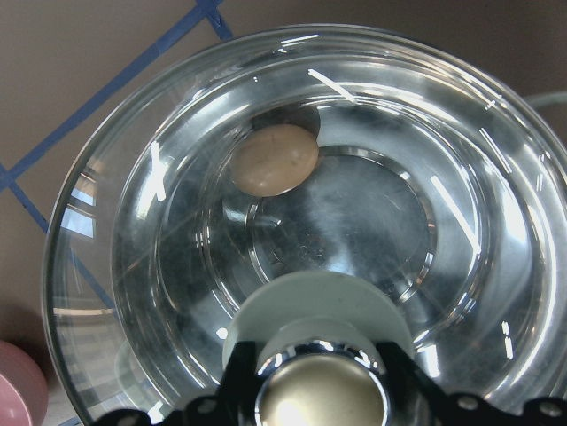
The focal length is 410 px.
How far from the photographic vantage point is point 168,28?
31.1 cm

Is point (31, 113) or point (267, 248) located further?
point (31, 113)

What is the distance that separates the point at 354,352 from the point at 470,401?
3.5 centimetres

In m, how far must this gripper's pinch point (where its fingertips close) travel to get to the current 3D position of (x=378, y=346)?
0.027

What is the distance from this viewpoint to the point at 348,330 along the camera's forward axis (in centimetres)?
13.9

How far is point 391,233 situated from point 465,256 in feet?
0.159

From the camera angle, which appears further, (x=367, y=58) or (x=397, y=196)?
(x=397, y=196)

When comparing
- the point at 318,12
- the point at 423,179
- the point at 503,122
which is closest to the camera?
the point at 503,122

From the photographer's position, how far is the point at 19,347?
429 mm

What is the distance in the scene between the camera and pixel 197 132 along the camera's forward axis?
0.209m

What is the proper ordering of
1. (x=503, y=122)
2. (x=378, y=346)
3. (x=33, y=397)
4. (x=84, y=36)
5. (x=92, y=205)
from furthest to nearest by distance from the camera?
(x=33, y=397), (x=84, y=36), (x=92, y=205), (x=503, y=122), (x=378, y=346)

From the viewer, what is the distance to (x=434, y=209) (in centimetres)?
26.8

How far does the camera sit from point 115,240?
8.40 inches

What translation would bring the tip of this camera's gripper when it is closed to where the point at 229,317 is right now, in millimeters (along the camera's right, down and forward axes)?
(-51, 13, 120)

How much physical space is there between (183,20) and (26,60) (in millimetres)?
143

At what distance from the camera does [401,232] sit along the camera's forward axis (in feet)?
0.914

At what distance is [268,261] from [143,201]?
0.361 feet

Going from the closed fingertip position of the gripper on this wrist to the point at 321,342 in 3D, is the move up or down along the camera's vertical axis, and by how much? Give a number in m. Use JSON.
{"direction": "up", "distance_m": 0.019}

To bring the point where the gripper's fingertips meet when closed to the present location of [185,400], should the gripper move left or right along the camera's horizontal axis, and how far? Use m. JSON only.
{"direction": "left", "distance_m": 0.070}

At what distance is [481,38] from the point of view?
0.279 metres

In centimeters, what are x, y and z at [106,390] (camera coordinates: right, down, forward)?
(-9.4, 9.3, 21.1)

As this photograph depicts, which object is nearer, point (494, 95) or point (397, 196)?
point (494, 95)

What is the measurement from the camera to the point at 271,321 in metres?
0.153

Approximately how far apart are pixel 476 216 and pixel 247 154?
14.3cm

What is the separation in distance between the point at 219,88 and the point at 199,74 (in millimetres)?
12

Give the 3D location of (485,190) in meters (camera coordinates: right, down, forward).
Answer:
(0.109, -0.011, 0.227)

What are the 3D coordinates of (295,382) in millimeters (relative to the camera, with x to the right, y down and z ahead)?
(2, 52, 125)
